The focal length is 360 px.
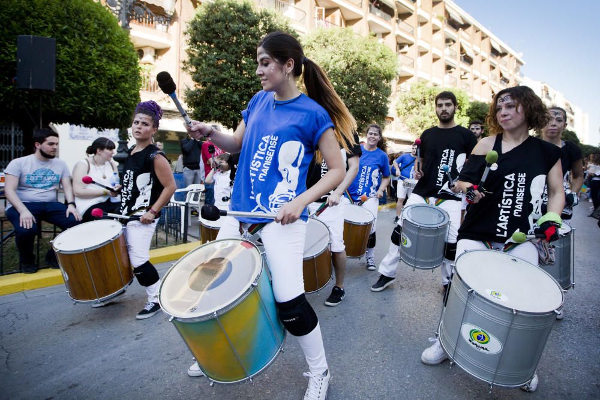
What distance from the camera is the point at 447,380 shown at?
8.36 ft

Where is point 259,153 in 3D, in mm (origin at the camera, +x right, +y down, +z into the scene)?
(-239, -276, 2133)

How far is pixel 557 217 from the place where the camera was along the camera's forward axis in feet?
7.54

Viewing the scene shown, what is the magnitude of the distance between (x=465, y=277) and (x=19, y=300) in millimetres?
4643

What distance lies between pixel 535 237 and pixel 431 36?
39412 millimetres

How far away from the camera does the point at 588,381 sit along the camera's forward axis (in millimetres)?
2588

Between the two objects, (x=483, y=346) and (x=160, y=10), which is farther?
(x=160, y=10)

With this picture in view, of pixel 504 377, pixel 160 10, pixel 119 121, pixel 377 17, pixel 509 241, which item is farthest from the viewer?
pixel 377 17

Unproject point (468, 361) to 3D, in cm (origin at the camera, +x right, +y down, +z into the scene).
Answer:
(97, 93, 209)

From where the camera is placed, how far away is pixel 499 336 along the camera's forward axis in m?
1.95

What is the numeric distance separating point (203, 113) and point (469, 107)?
21496 mm

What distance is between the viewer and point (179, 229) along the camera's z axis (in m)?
7.01

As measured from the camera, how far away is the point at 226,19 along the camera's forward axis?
12.4 metres

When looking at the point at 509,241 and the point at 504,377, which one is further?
the point at 509,241

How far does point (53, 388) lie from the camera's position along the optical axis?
2.48 m

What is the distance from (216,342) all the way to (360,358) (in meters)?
1.45

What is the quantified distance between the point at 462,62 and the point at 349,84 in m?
33.4

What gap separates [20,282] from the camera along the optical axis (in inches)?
171

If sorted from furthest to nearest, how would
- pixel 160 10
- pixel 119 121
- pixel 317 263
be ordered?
pixel 160 10
pixel 119 121
pixel 317 263

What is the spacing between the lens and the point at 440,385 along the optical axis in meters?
2.48

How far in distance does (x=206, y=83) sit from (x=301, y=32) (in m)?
11.8

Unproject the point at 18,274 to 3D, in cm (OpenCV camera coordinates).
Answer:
(-355, 94, 456)

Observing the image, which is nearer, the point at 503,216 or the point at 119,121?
the point at 503,216
